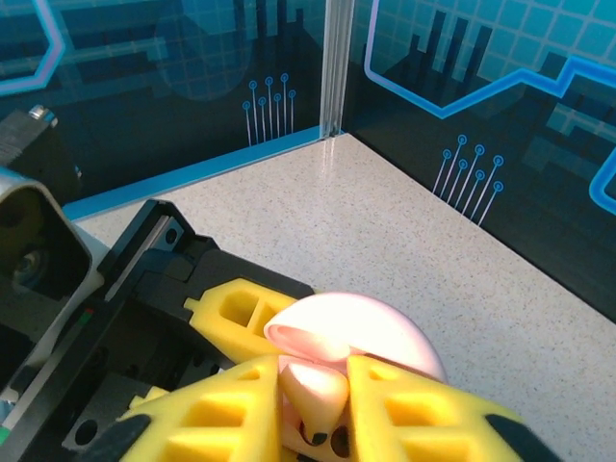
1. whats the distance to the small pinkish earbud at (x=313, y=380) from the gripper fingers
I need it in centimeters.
0.6
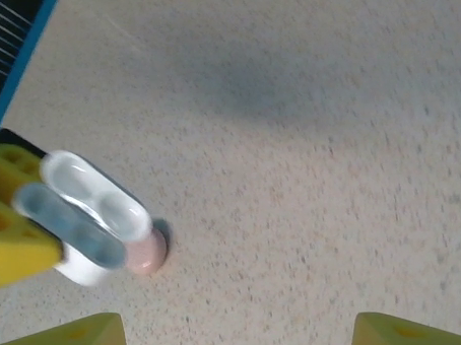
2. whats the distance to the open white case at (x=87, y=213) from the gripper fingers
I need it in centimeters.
13.0
